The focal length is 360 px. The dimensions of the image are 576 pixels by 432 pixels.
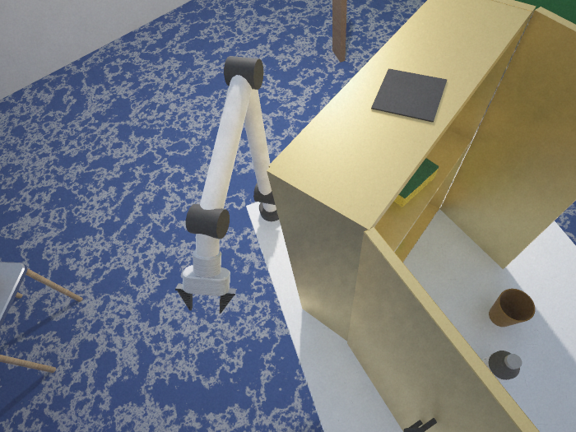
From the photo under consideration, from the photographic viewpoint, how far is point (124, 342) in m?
1.937

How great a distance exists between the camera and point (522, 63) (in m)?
0.670

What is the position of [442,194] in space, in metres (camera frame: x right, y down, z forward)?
(0.458, -0.063, 1.069)

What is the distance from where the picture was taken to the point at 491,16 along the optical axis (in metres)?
0.609

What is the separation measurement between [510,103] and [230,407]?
1.672 meters

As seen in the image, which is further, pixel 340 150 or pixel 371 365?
pixel 371 365

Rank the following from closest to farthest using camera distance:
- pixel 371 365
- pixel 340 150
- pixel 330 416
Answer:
pixel 340 150 < pixel 371 365 < pixel 330 416

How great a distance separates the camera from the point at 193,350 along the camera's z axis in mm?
1876

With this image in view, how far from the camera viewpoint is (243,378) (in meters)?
1.777

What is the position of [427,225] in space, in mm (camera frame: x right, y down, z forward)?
(426, 28, 1099)

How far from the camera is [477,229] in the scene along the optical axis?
1.024m

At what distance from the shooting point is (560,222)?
2.014 metres

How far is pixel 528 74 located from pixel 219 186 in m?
0.621

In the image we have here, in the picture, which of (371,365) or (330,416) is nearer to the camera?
(371,365)

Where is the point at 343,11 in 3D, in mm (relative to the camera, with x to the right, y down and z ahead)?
(390, -1427, 2585)

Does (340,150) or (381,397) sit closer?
(340,150)

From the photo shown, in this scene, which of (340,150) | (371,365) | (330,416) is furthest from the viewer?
(330,416)

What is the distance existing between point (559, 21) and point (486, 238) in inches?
22.82

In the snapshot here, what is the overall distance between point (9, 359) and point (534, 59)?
2160 mm

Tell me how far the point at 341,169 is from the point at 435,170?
0.399 m

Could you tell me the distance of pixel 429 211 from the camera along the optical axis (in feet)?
3.678

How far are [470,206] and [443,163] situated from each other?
0.793 ft

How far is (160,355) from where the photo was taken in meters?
1.882
